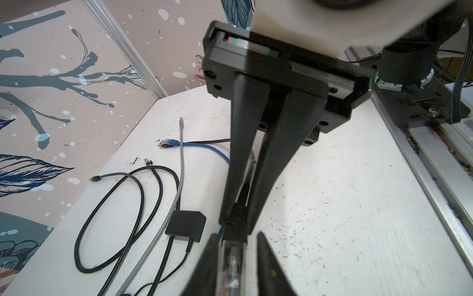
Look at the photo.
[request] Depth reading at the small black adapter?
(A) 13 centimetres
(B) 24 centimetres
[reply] B
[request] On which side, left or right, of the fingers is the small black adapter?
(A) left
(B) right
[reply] A
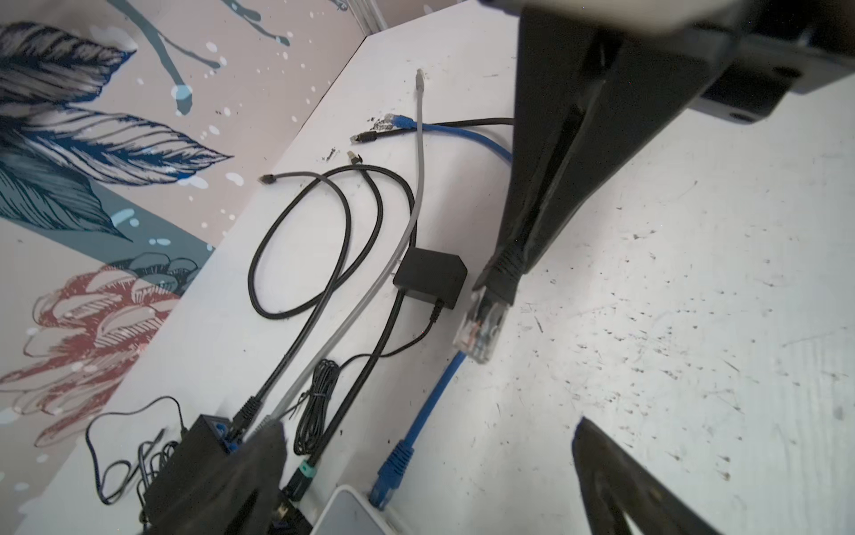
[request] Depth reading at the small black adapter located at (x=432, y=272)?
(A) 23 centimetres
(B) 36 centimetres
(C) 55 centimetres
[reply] A
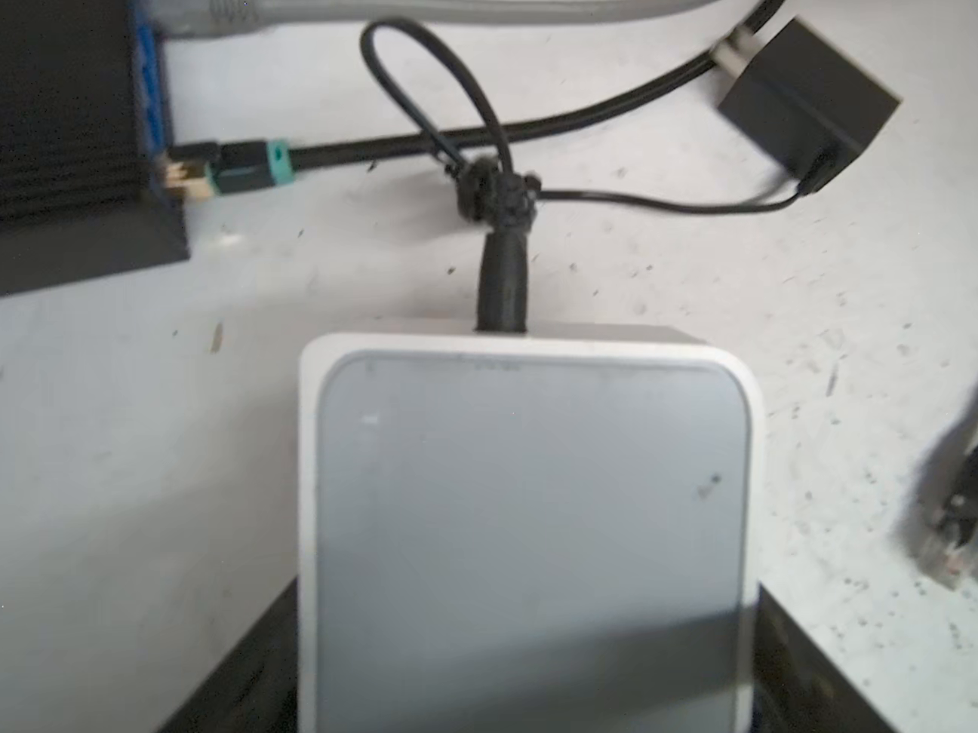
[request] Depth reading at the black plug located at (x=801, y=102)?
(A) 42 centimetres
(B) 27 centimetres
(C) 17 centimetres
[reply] C
